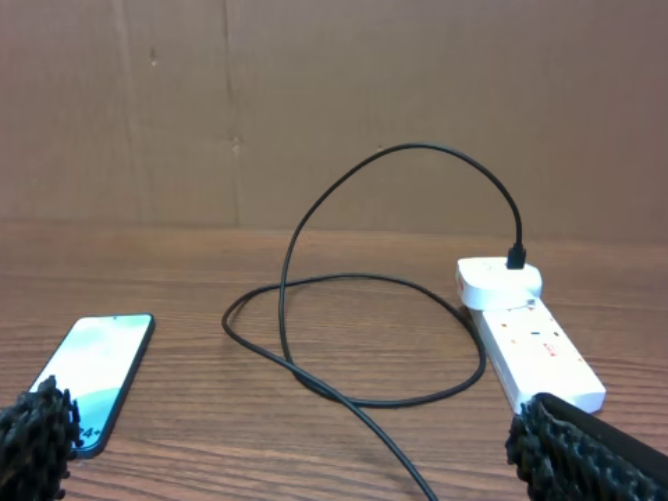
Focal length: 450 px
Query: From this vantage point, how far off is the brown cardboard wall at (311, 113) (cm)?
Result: About 57.7cm
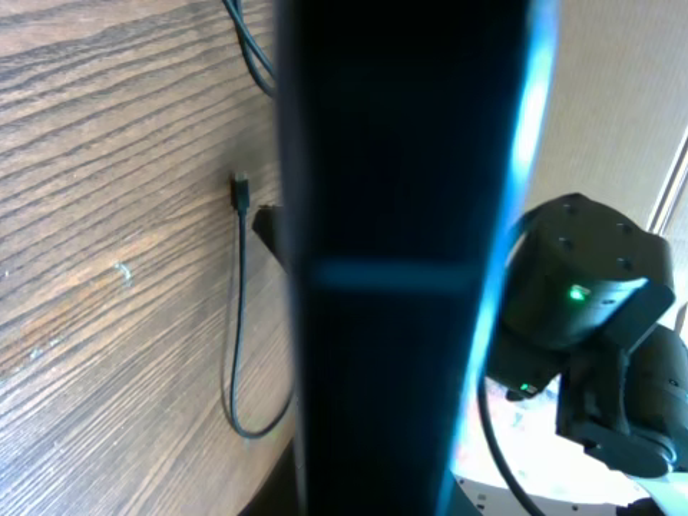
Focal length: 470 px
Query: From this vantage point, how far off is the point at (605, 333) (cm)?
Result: About 24.5cm
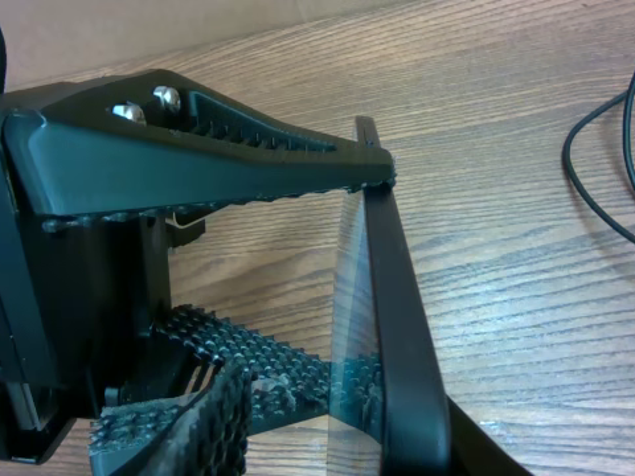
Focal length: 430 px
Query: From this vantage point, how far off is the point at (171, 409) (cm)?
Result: About 13.5cm
